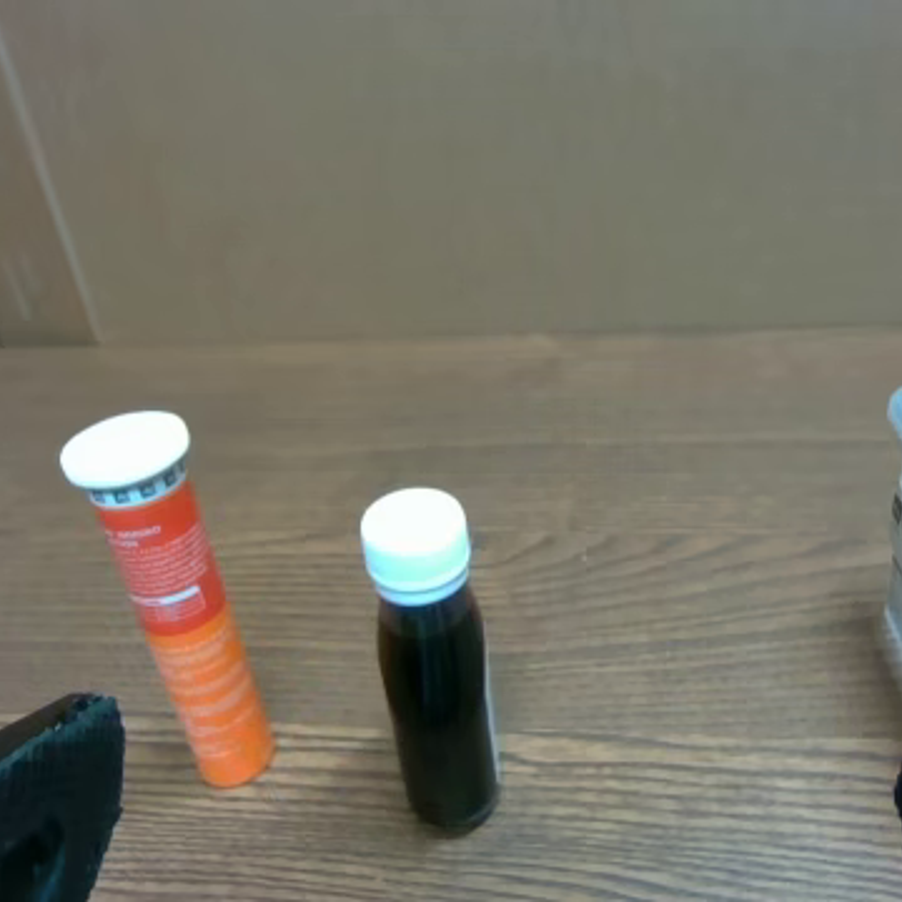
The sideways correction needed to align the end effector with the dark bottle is 0.8 inches to the left.
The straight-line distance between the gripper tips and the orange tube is 7.0 inches.
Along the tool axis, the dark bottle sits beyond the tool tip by 4.3 inches.
